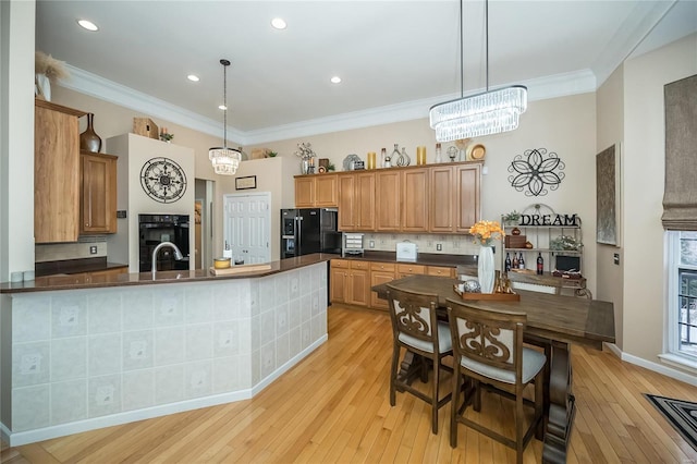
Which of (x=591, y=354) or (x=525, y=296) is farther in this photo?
(x=591, y=354)

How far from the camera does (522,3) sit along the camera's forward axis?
2.42 meters

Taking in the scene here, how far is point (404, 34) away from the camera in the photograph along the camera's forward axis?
2.81 m

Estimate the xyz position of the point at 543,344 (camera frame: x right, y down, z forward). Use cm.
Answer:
(142, 82, 200)

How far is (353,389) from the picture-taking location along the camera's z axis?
241 cm

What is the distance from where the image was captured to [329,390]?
2.39 m

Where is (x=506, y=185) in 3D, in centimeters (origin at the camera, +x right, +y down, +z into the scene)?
(230, -67, 400)

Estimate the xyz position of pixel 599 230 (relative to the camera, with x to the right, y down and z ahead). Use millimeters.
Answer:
(3093, -20, 3404)

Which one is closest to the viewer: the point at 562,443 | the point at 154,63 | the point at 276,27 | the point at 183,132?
the point at 562,443

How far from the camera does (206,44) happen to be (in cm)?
296

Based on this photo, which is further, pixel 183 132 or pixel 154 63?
pixel 183 132

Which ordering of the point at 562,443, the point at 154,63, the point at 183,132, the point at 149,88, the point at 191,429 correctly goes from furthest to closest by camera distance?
the point at 183,132, the point at 149,88, the point at 154,63, the point at 191,429, the point at 562,443

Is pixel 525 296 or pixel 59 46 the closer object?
pixel 525 296

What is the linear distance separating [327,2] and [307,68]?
1.10 meters

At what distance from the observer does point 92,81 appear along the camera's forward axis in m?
3.66

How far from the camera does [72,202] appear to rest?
2748 mm

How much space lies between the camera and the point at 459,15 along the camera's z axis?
101 inches

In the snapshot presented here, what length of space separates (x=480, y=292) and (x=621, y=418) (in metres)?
1.34

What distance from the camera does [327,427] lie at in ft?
6.42

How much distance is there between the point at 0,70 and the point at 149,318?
2.09 m

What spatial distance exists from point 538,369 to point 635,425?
3.29 ft

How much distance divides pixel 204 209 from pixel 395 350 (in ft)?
17.3

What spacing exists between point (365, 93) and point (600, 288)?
13.3 feet
